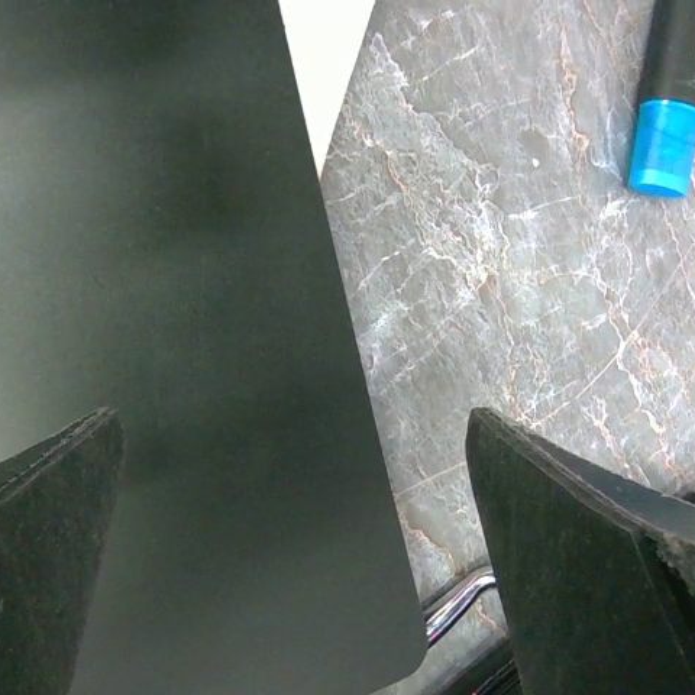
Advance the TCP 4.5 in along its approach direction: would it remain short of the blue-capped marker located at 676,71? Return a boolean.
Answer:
True
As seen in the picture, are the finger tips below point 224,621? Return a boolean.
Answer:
False.
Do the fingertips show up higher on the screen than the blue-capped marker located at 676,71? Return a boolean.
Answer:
False.
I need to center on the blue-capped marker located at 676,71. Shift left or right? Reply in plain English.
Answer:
To line up with the blue-capped marker located at 676,71, the gripper must shift right.
